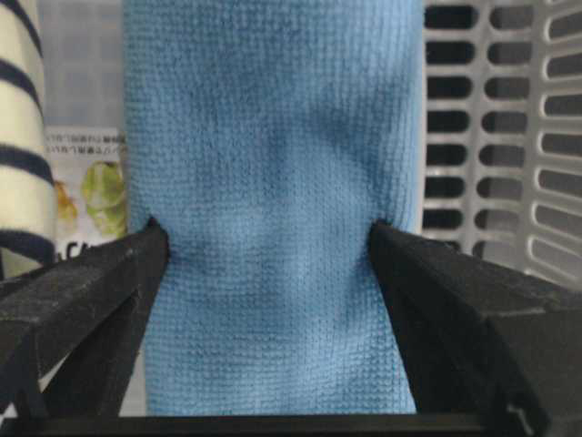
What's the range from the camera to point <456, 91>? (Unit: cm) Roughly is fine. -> Around 23 centimetres.
